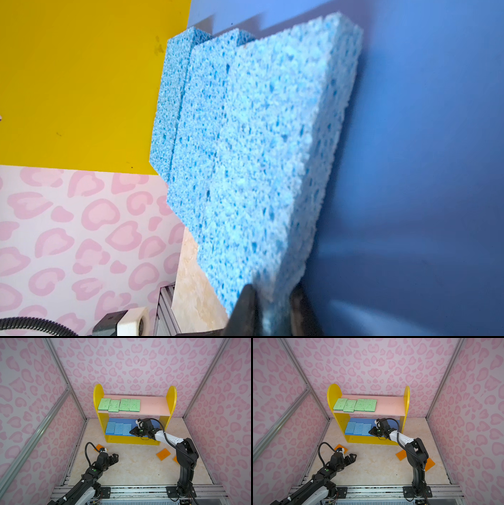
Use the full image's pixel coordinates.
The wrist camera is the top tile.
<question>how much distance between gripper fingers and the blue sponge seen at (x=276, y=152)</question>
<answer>The blue sponge seen at (x=276, y=152) sits 5.4 cm from the gripper's fingertips.</answer>
